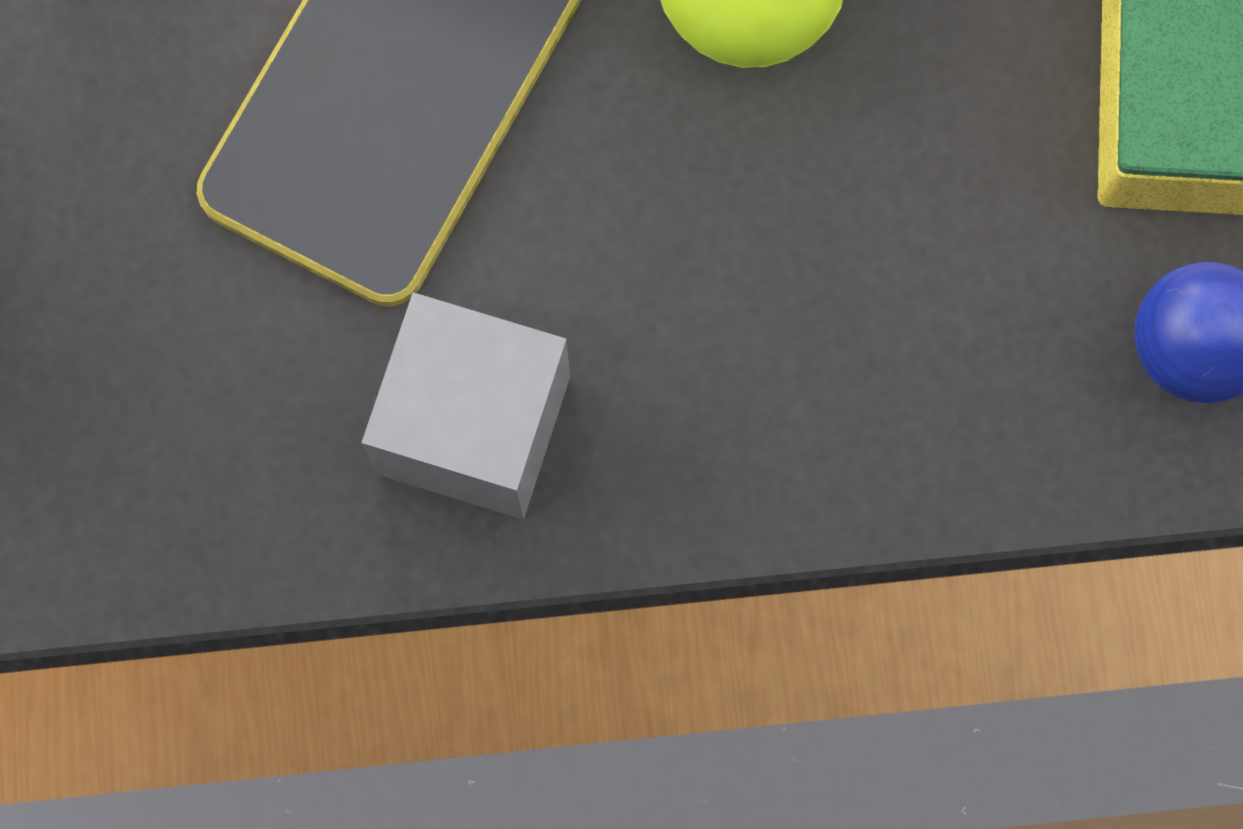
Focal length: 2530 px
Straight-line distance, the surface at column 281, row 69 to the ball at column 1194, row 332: 29.5 centimetres.
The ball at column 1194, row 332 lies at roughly 74.9 centimetres from the camera.
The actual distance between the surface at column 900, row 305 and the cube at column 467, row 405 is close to 14.7 centimetres.
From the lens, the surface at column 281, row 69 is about 80.2 centimetres away.
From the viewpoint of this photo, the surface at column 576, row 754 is 40.7 centimetres away.
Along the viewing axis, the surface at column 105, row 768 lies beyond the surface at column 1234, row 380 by 93.3 centimetres.
